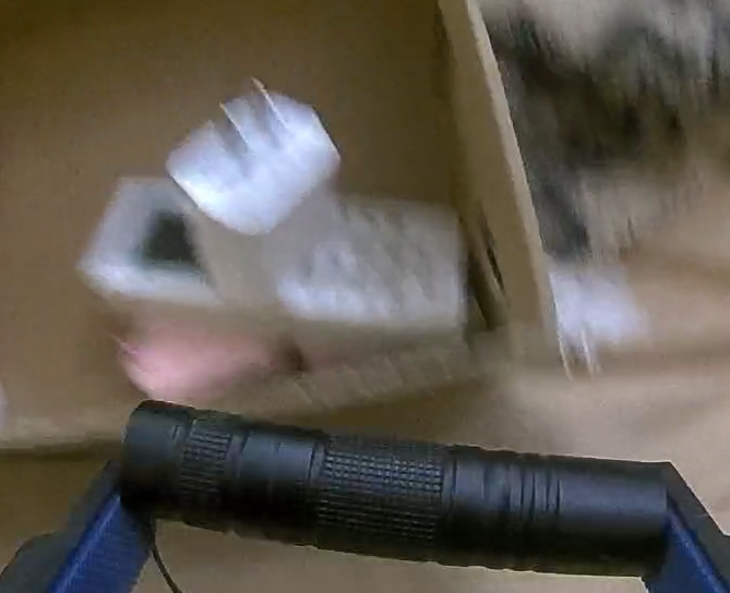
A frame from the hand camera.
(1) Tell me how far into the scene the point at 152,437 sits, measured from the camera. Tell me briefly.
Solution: The camera depth at the point at 152,437 is 10.7 cm.
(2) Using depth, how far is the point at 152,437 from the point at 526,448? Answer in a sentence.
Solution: The direct distance between the point at 152,437 and the point at 526,448 works out to 13.6 cm.
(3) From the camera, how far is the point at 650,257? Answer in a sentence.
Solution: From the lens, the point at 650,257 is about 23.6 cm away.
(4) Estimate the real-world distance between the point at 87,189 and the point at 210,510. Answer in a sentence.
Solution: The real-world distance between the point at 87,189 and the point at 210,510 is approximately 20.8 cm.
